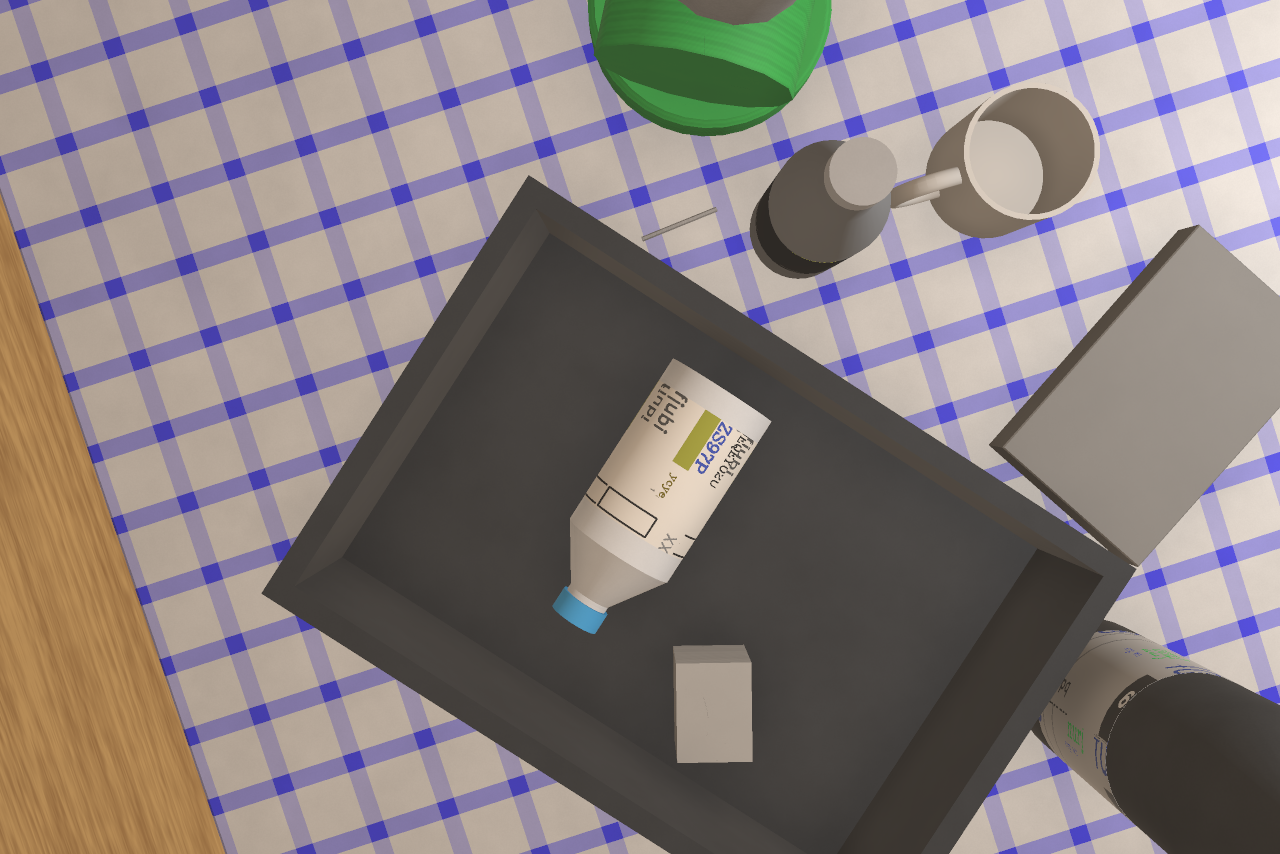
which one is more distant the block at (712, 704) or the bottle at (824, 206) The block is more distant.
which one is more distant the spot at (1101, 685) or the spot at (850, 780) The spot at (850, 780) is more distant.
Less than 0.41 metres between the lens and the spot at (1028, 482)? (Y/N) N
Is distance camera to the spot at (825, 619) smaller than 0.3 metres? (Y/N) N
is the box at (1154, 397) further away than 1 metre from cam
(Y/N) N
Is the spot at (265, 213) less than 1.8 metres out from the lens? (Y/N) Y
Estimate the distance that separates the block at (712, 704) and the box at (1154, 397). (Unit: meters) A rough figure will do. I get 0.32 metres.
